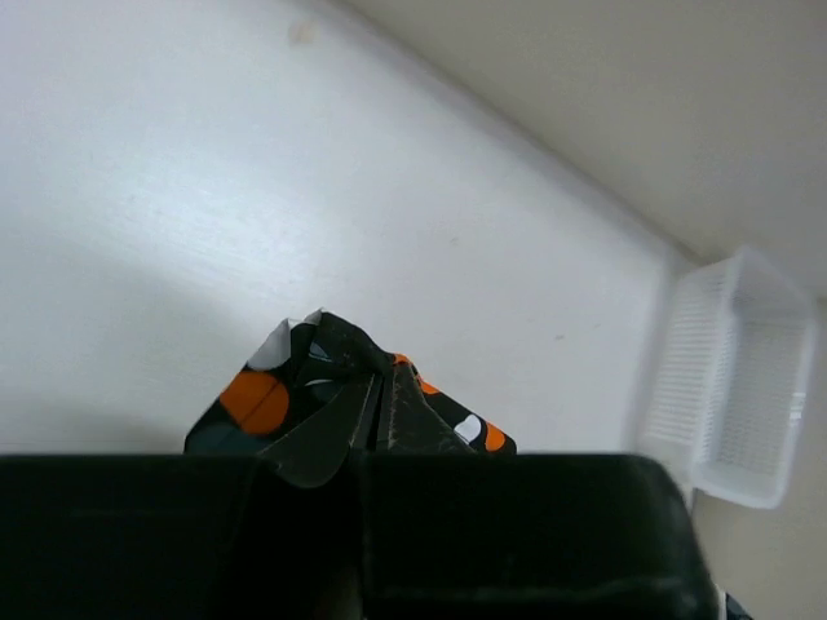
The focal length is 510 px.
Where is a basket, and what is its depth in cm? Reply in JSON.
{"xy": [730, 375], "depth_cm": 86.8}
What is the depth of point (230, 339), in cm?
47.0
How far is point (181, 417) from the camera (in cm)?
45.1
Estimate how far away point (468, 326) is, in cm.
59.9
